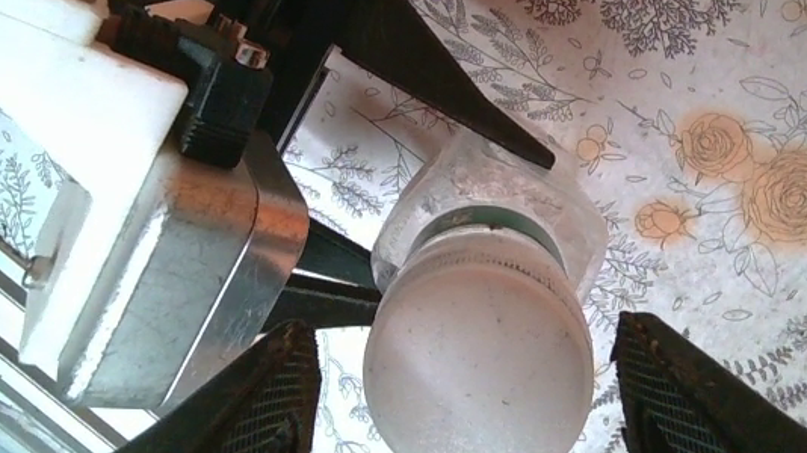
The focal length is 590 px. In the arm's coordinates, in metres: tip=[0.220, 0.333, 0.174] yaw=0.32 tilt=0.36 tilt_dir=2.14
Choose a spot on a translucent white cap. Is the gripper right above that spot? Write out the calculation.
Translucent white cap: at (478, 373)
Spot straight below the gripper: (467, 345)
Gap right in the image ≈ 0.001 m
Gap up in the image ≈ -0.003 m
Image right, in the arm's axes = (cos(yaw), sin(yaw)) = (cos(0.32), sin(0.32)) = (0.949, 0.315)
Image up, in the arm's axes = (-sin(yaw), cos(yaw)) = (-0.315, 0.949)
Move = gap right × image right + gap up × image up = 0.001 × (0.949, 0.315) + (-0.003) × (-0.315, 0.949) = (0.002, -0.003) m
Goal = tip + move = (0.220, 0.333) + (0.002, -0.003) = (0.222, 0.330) m
Length of the move = √(0.002² + (-0.003)²) = 0.004 m
Lined up (within 0.02 m)? 0.004 < 0.02, so yes
